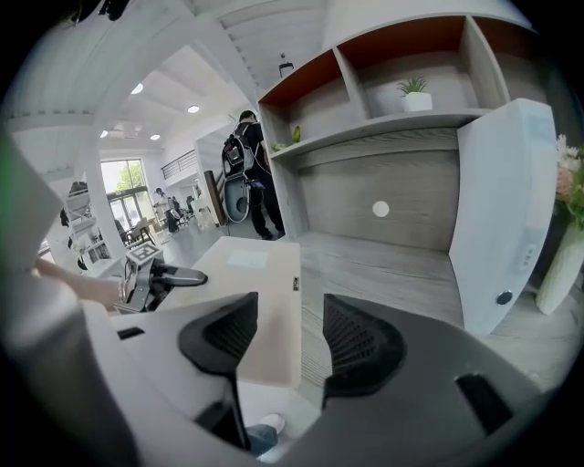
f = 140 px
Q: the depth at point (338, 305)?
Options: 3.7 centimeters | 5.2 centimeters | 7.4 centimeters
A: 7.4 centimeters
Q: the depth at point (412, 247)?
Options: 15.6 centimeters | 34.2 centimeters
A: 34.2 centimeters
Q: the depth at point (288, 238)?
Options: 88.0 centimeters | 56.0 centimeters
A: 56.0 centimeters
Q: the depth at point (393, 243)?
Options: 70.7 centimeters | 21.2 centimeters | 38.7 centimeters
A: 38.7 centimeters
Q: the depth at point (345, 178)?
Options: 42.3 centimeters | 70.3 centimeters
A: 42.3 centimeters
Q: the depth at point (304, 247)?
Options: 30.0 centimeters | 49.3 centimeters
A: 49.3 centimeters
